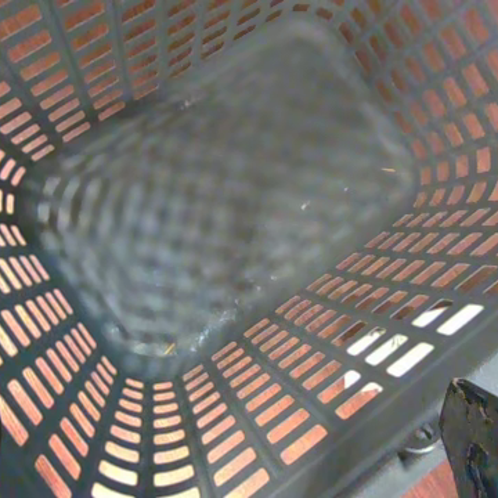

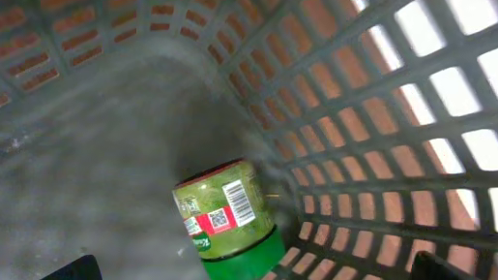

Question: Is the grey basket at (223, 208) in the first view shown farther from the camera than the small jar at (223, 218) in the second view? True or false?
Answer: True.

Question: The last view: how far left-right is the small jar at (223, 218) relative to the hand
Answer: Left: 0.9 in.

